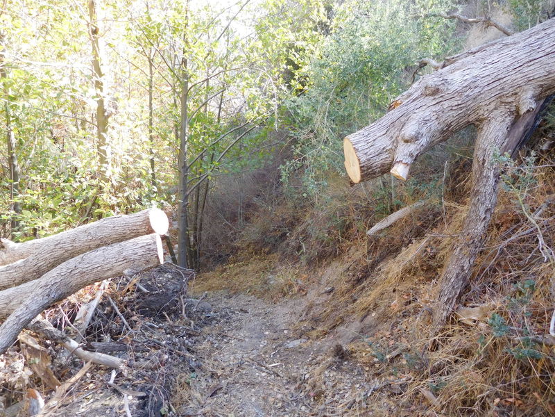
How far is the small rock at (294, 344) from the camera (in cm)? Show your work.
Opposite edges: (284, 346), (306, 340)
True size: about 28.3 cm
Size in pixels = sqrt((306 - 284)^2 + (346 - 340)^2) = 23 px
Focal length: about 410 px
Distance from the camera = focal length * true size / size in pixels = 410 * 28.3 / 23 = 504.5 cm
